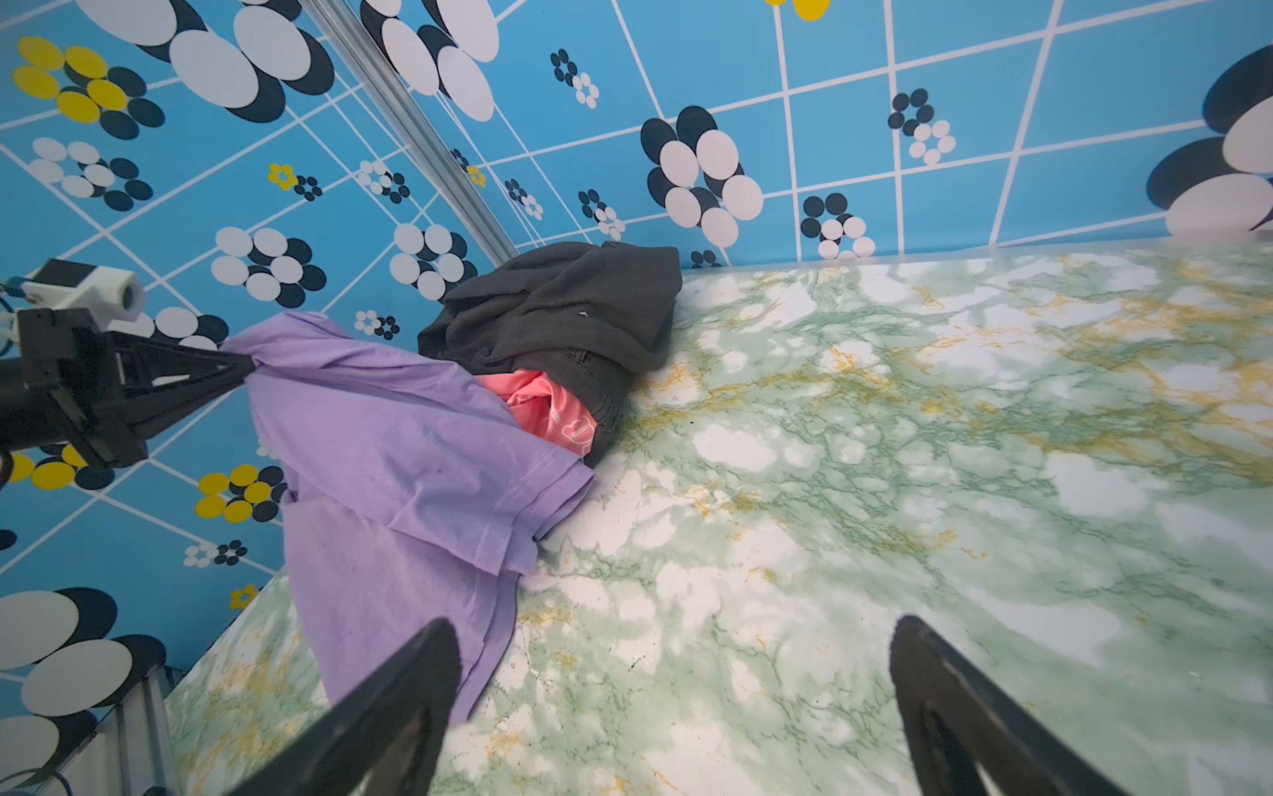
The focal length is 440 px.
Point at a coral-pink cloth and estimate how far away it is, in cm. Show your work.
Position in the image: (550, 412)
Opposite edges: (496, 374), (591, 444)
Apparent size = sqrt((591 - 496)**2 + (444 - 374)**2) = 118 px
Physical size ~ 11.2 cm
Depth = focal length * physical size / apparent size = 440 * 11.2 / 118 = 41.8 cm
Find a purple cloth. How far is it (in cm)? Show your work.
Position in the image: (426, 493)
Opposite edges: (301, 622), (433, 360)
Apparent size = sqrt((433 - 301)**2 + (622 - 360)**2) = 293 px
Physical size ~ 25.5 cm
Depth = focal length * physical size / apparent size = 440 * 25.5 / 293 = 38.3 cm
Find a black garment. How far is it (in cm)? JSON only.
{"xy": [567, 313], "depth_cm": 47.5}
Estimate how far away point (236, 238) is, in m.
0.589
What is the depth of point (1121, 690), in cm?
21.4
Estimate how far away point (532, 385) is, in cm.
42.1
